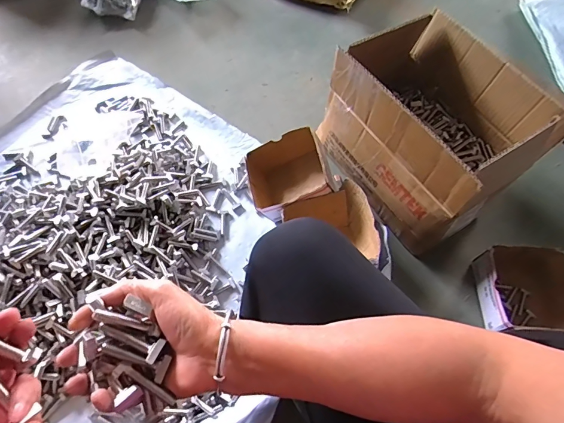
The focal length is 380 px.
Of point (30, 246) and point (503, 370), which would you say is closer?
point (503, 370)

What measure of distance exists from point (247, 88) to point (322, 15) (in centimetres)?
34.7

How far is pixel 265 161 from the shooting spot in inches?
29.69

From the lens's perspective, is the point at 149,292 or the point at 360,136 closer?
the point at 149,292

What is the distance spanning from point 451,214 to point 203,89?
0.665 m

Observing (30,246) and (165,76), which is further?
(165,76)

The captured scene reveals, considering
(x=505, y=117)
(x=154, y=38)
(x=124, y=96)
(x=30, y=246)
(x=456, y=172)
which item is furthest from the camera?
(x=154, y=38)

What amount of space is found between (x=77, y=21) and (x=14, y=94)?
282mm

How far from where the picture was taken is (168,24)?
3.372 ft

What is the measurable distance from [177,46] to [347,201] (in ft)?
2.195

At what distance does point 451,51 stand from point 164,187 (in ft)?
1.983

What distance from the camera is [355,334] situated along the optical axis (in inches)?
12.09

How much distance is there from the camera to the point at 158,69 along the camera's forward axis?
3.199 feet

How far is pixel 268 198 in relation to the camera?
76.9 cm

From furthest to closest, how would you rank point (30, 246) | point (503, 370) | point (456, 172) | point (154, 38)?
1. point (154, 38)
2. point (30, 246)
3. point (456, 172)
4. point (503, 370)

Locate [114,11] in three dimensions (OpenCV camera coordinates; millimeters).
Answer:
(-451, -539, 985)

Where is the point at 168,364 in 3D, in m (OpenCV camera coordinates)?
(-0.090, 0.120, 0.301)

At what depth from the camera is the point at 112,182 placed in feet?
2.407

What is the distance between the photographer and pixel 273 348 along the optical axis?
0.977 ft

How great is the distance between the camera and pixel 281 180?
794 millimetres

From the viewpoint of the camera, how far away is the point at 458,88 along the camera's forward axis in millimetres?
729

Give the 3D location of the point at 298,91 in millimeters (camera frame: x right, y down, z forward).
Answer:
(42, -308, 950)

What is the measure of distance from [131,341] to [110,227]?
0.449 metres
